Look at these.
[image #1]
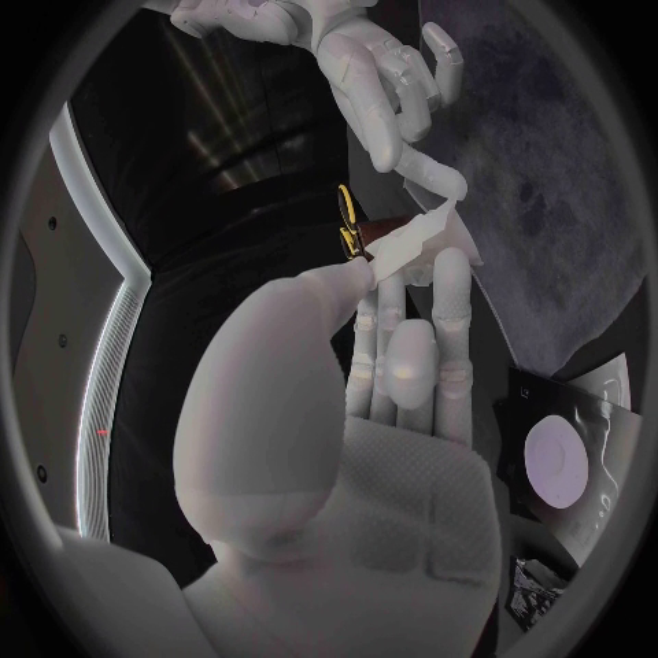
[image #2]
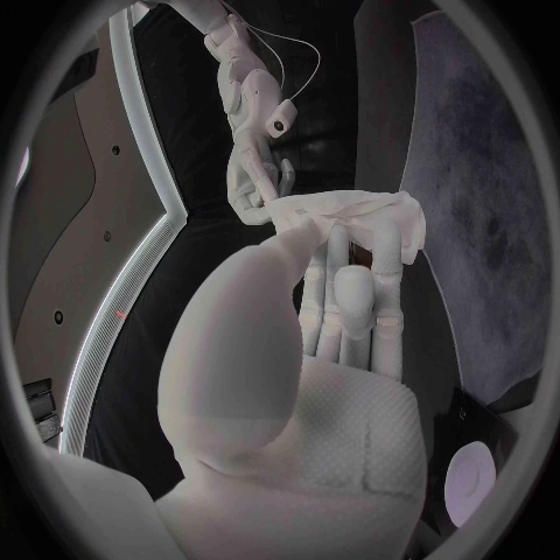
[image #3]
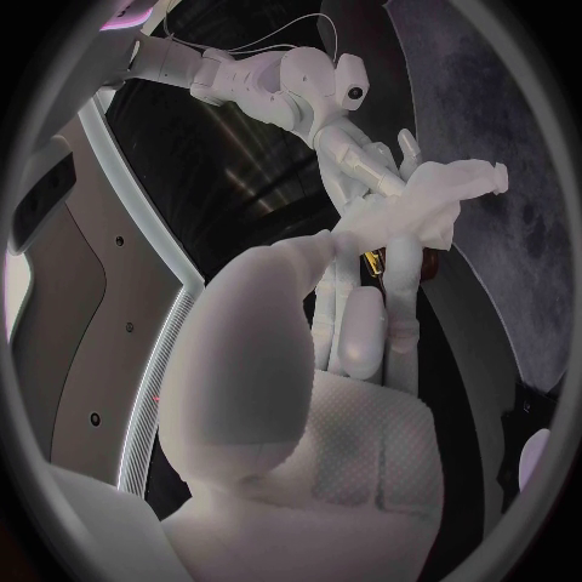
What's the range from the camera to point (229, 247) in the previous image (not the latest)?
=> about 102.5 cm
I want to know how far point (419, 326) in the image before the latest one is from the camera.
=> about 20.3 cm
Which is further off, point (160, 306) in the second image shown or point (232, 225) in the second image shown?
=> point (232, 225) in the second image shown
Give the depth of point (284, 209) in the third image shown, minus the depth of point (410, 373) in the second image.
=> 91.3 cm
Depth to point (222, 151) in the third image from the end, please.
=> about 72.3 cm
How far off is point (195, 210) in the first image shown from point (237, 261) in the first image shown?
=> about 44.8 cm
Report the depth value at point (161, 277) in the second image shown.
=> about 105.7 cm
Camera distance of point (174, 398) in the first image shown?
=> about 65.5 cm
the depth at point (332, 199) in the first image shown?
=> about 102.0 cm
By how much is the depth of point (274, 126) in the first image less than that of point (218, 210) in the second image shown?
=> 61.9 cm
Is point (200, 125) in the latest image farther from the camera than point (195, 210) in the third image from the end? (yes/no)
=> no
